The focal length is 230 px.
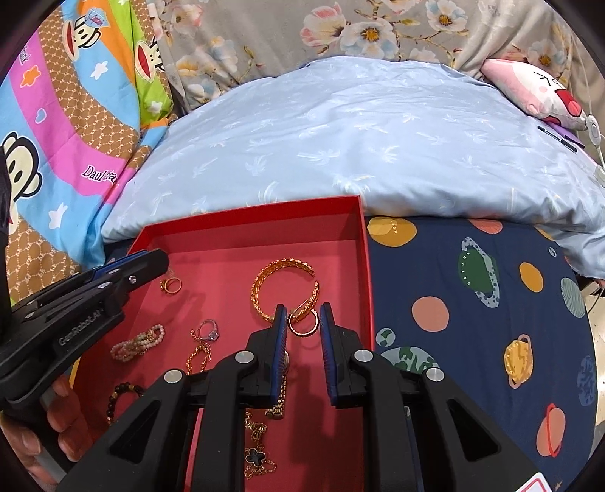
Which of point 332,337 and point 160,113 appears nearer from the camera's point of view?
point 332,337

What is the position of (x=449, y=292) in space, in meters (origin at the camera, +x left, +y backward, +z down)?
(-0.116, -0.159, 0.030)

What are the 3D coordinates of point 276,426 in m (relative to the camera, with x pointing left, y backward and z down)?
(0.018, -0.123, 0.112)

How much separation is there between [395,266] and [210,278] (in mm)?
173

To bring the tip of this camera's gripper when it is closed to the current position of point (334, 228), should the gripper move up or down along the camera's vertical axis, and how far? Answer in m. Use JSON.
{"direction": "up", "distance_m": 0.060}

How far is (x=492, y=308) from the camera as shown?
0.139m

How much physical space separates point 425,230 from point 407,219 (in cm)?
2.1

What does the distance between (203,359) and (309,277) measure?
11.4 cm

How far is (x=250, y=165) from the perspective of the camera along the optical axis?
11.18 inches

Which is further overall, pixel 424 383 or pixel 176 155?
pixel 176 155

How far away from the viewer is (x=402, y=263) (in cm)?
18.6

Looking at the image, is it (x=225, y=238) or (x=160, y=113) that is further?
(x=160, y=113)

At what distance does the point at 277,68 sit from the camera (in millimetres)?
721

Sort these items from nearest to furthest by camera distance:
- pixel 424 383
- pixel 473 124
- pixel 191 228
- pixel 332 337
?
1. pixel 424 383
2. pixel 332 337
3. pixel 191 228
4. pixel 473 124

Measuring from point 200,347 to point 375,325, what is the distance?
140 mm

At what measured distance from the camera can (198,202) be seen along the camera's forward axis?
0.254m

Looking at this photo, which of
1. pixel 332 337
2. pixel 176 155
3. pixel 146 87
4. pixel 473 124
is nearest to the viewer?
pixel 332 337

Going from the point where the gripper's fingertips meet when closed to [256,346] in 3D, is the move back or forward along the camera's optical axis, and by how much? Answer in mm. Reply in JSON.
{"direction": "back", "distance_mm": 42}

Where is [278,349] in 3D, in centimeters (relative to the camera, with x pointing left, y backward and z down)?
(1.0, -8.5, 3.6)

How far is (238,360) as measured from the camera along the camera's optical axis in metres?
0.075

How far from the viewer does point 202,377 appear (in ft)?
0.230

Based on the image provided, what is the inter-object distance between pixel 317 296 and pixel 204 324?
10.2cm

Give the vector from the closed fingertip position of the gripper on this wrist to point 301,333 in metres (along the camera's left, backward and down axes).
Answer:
(0.002, -0.034, 0.021)

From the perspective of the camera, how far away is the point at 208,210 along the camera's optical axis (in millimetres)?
240

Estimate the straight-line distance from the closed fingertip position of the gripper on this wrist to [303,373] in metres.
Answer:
0.047

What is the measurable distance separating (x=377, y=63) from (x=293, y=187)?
784 millimetres

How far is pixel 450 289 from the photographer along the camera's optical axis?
160mm
